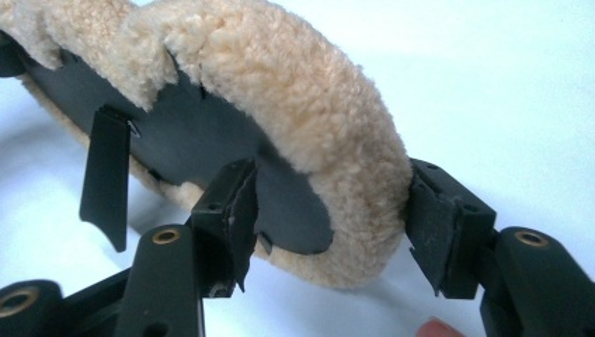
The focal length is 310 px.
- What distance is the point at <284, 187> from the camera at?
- The camera sees the point at <284, 187> at a depth of 10.0 cm.
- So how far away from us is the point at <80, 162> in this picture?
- Seen from the camera, the point at <80, 162> lies at a depth of 26.1 cm.
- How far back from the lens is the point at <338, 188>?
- The scene depth at the point at <338, 188> is 8.1 cm.
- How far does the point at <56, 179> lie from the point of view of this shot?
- The range from the camera to the point at <56, 179> is 25.5 cm.
